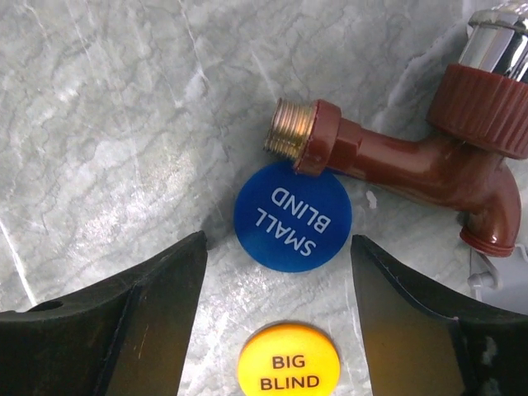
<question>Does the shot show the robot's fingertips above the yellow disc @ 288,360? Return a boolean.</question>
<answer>True.</answer>
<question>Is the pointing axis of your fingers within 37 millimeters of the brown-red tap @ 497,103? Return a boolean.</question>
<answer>False</answer>
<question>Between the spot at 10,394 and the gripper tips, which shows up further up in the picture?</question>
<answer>The gripper tips are further up in the picture.</answer>
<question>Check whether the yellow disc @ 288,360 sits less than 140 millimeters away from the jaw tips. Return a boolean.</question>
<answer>True</answer>
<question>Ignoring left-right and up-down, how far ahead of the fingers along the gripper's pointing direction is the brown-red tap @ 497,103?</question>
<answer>Around 9 millimeters forward.</answer>
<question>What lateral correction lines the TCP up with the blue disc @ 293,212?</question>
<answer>7 millimeters right, roughly.</answer>
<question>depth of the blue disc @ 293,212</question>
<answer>About 147 millimeters.</answer>
